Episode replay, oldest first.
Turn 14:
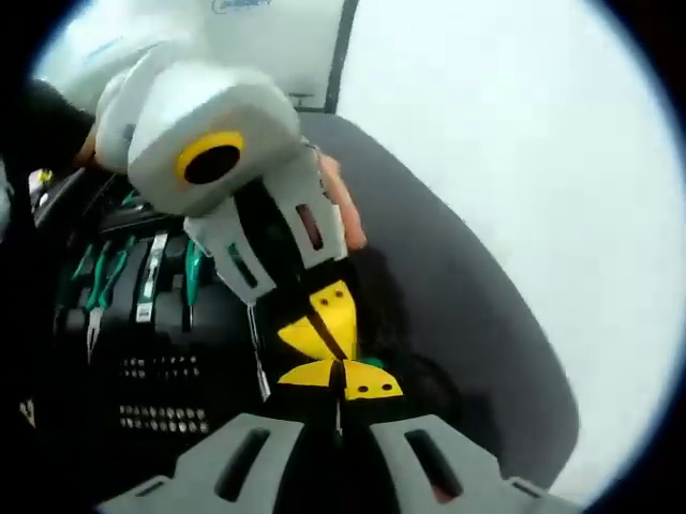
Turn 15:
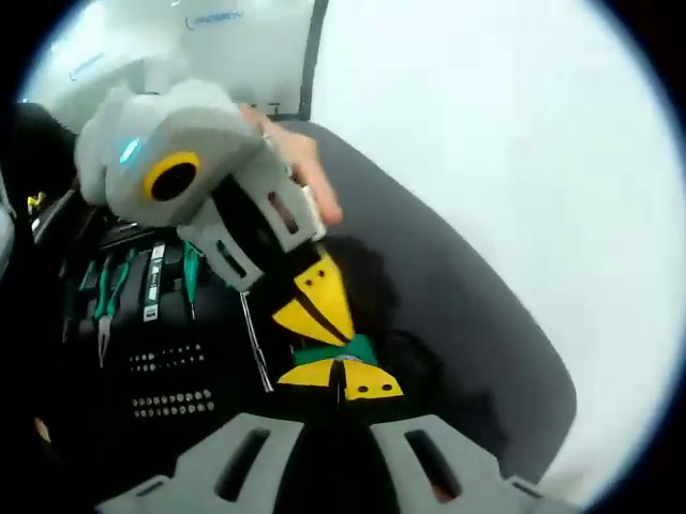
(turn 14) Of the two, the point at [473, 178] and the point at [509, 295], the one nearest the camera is the point at [509, 295].
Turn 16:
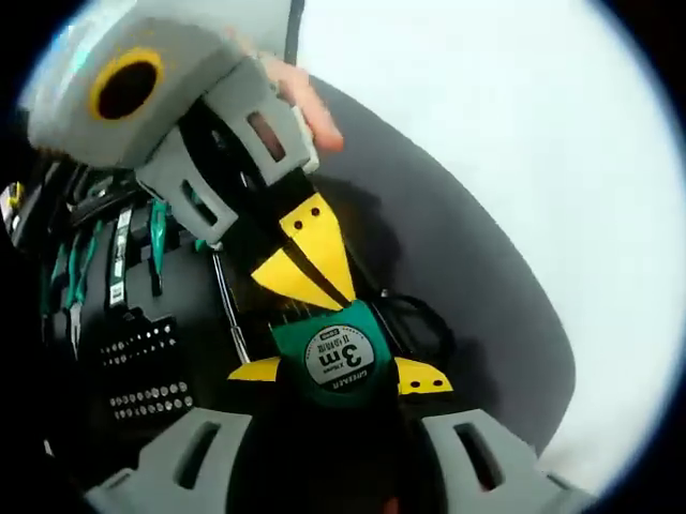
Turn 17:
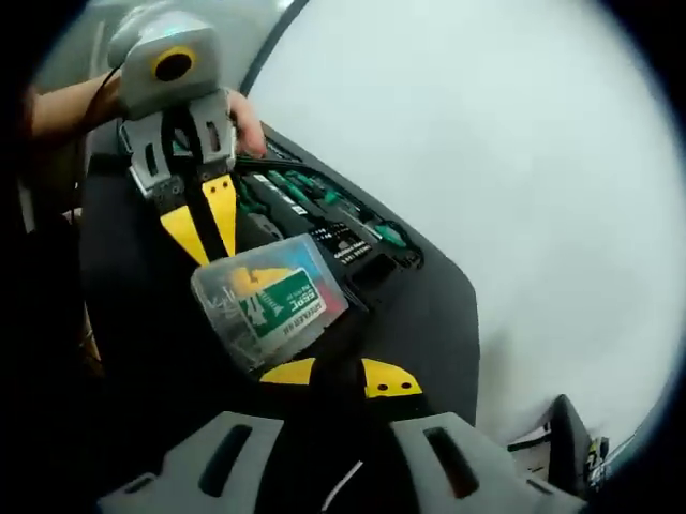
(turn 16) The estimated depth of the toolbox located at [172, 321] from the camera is 11 cm.
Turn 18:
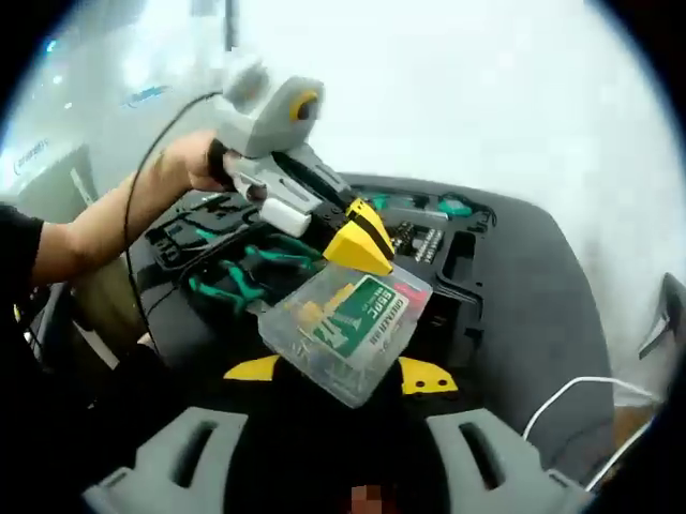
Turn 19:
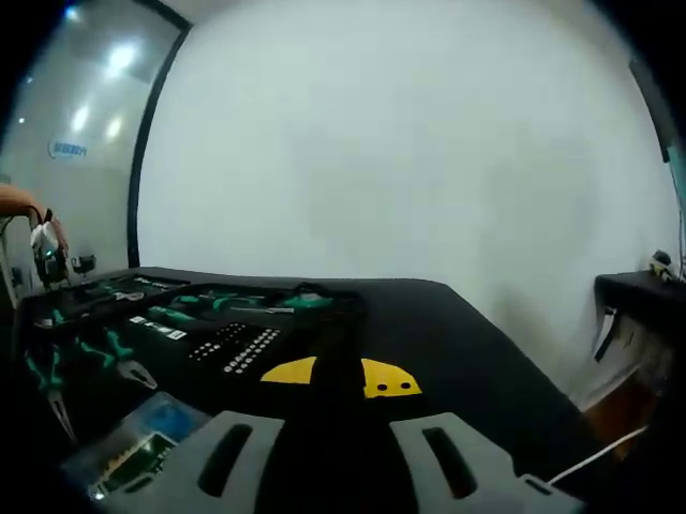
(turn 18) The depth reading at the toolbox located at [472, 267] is 18 cm.
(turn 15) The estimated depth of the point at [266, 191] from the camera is 12 cm.
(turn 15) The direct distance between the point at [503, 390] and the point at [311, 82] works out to 112 cm.
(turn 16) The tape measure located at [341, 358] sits 11 cm from the camera.
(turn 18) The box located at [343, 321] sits 13 cm from the camera.
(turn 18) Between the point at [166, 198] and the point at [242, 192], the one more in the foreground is the point at [242, 192].
